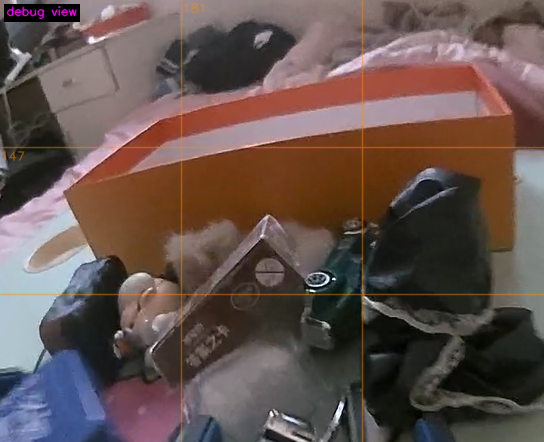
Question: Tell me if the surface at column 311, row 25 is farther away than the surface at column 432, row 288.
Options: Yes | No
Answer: Yes

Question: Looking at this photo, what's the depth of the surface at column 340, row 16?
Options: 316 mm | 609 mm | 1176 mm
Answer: 1176 mm

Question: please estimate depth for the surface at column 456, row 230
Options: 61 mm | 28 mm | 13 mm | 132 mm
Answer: 132 mm

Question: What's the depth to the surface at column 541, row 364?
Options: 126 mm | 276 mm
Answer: 126 mm

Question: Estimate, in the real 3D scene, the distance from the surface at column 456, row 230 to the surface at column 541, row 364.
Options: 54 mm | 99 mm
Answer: 54 mm

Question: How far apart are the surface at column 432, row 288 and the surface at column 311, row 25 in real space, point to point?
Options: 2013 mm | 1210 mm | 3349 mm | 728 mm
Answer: 1210 mm

